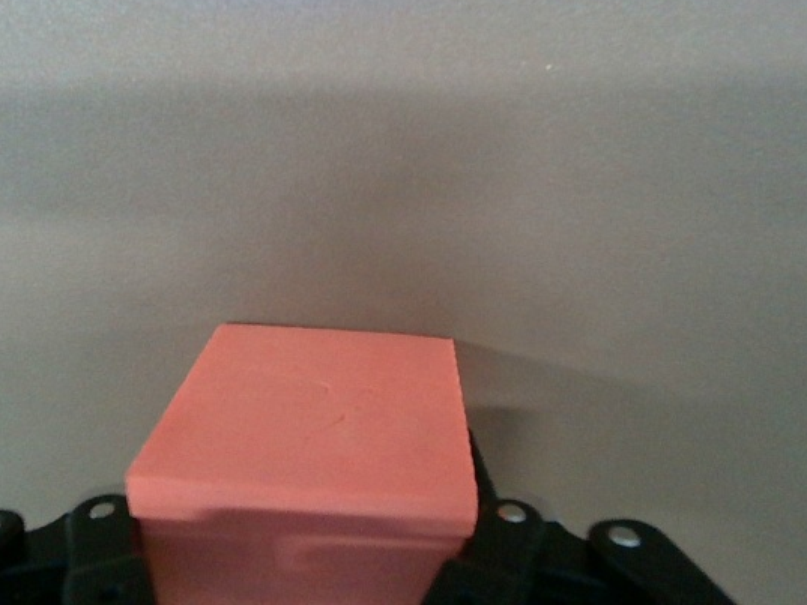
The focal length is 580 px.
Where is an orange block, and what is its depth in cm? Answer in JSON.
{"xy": [302, 473], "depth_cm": 10.6}
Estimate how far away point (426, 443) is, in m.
0.114
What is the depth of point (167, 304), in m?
0.156
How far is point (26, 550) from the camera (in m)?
0.107
